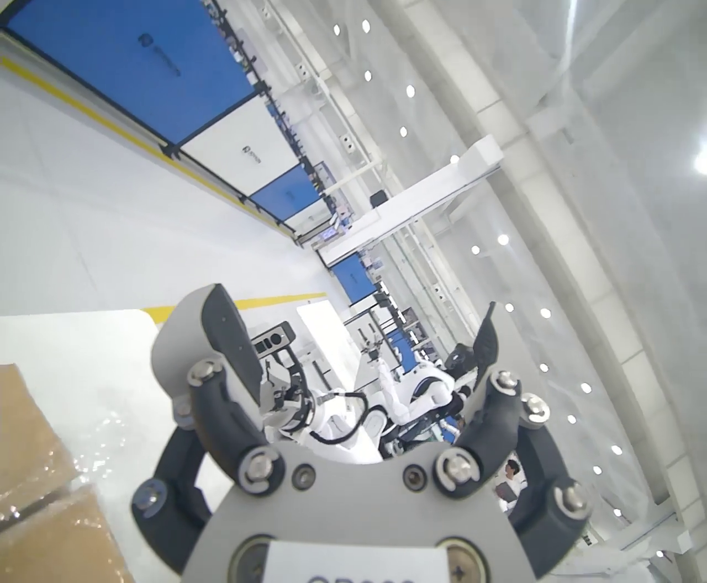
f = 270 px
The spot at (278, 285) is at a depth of 3.45m.
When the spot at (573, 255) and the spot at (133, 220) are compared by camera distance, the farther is the spot at (573, 255).
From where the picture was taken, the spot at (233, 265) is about 2.57m away.
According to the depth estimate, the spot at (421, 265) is 6.93m from the camera.
